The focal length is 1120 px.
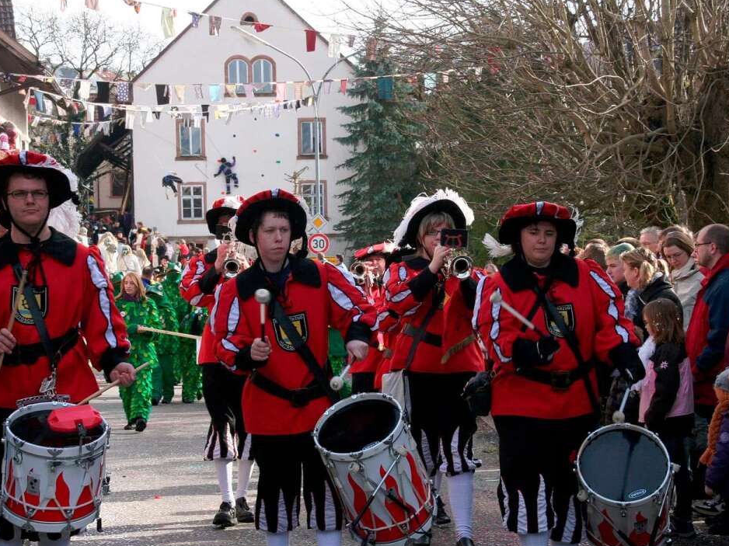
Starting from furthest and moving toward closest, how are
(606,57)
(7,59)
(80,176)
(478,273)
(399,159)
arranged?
(80,176)
(399,159)
(7,59)
(606,57)
(478,273)

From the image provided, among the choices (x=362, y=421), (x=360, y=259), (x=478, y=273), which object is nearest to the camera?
(x=362, y=421)

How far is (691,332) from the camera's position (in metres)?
7.51

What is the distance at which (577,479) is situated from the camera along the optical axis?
16.6 feet

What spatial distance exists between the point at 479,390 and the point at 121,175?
5650 cm

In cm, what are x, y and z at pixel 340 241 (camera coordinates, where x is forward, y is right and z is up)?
(4985, -105, 142)

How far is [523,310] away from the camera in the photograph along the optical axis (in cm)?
538

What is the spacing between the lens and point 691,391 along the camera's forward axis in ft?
23.4

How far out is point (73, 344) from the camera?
213 inches

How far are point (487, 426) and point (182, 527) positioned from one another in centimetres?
550

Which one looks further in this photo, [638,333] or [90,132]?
[90,132]

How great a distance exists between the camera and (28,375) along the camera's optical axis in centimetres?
525

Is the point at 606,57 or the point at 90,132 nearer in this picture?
the point at 606,57

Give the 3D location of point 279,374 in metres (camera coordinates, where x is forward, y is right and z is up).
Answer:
(5.48, -0.41, -0.50)

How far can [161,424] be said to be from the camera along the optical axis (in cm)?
1370

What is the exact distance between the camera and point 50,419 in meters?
4.87

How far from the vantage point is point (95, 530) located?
25.1ft

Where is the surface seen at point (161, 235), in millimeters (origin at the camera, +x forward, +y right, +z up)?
(47990, -8675, 1593)

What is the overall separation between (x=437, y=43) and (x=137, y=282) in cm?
479

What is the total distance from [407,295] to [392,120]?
1578 inches

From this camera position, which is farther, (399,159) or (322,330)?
(399,159)

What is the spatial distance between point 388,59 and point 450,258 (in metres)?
8.53

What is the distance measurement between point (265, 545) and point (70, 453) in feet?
8.49
